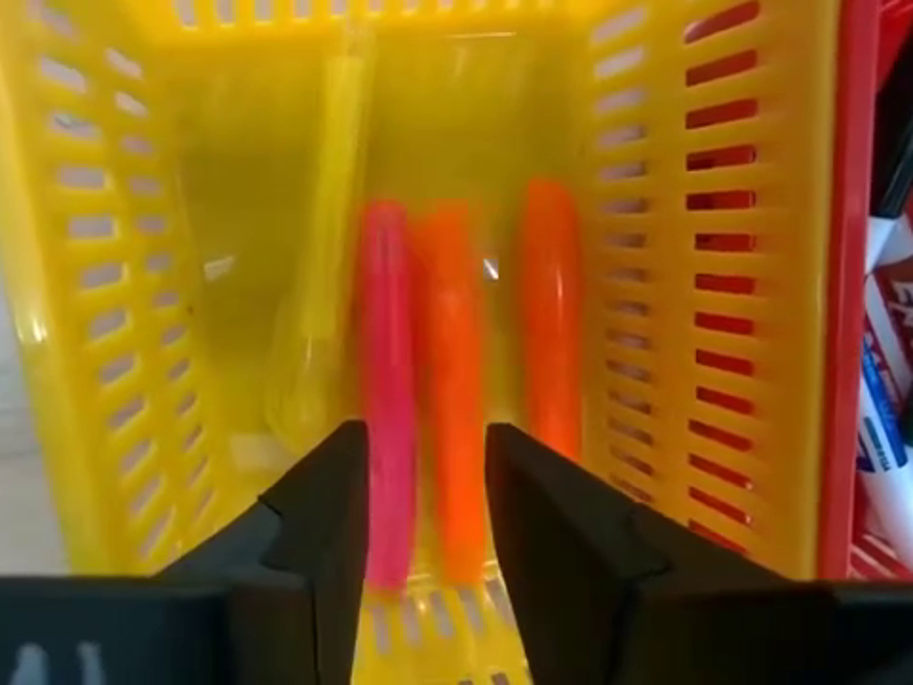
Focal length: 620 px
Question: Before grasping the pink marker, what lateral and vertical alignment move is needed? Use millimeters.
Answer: Left: 10 millimeters / up: 5 millimeters

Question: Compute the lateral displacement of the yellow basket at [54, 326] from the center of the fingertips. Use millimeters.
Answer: Left: 50 millimeters

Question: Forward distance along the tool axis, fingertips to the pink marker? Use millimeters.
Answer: 21 millimeters

